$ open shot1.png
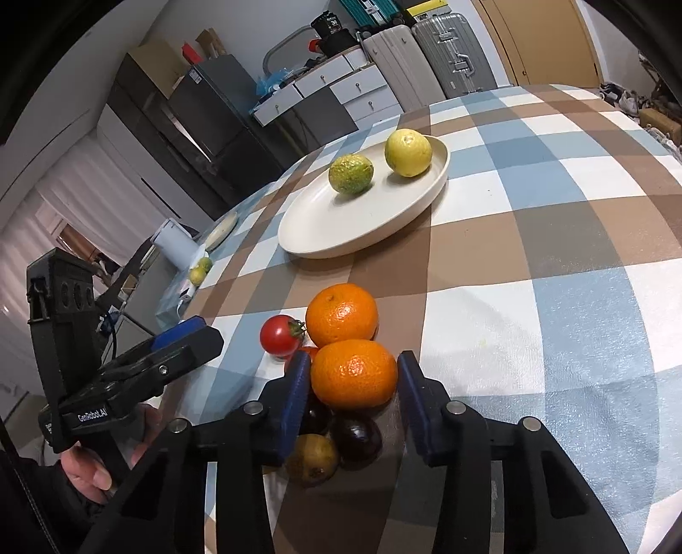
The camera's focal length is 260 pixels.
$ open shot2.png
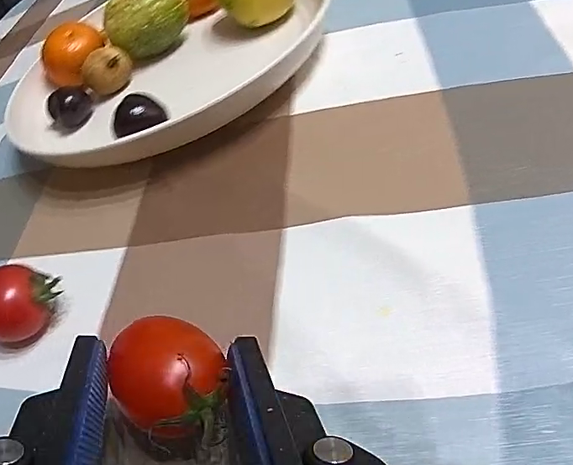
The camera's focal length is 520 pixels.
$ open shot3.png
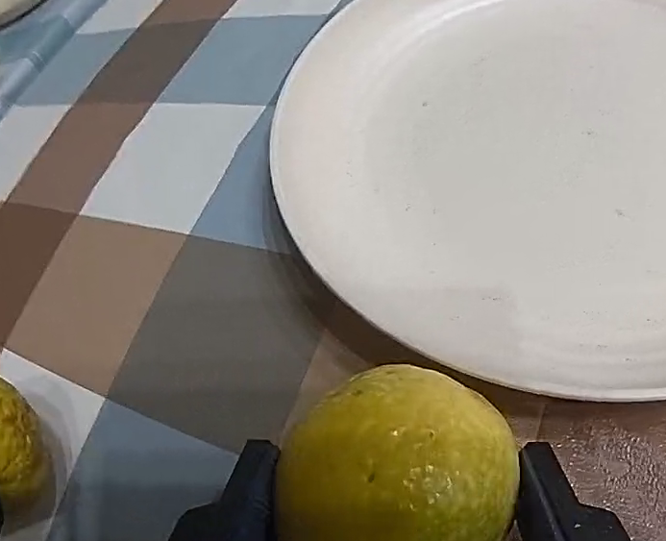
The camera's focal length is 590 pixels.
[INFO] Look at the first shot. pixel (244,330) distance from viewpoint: 9.5 in
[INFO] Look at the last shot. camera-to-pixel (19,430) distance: 5.5 in
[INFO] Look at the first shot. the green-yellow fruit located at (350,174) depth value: 9.8 in
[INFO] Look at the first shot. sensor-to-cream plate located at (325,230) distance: 10.4 in
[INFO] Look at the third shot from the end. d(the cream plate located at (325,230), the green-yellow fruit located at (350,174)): 2.5 in
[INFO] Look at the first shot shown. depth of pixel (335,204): 11.5 in
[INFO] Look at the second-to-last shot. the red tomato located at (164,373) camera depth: 4.4 in
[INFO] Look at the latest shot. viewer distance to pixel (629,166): 6.5 in
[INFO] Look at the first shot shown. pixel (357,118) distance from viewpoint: 58.7 in
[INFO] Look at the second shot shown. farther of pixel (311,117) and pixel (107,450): pixel (311,117)
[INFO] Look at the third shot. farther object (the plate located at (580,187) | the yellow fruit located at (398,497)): the plate
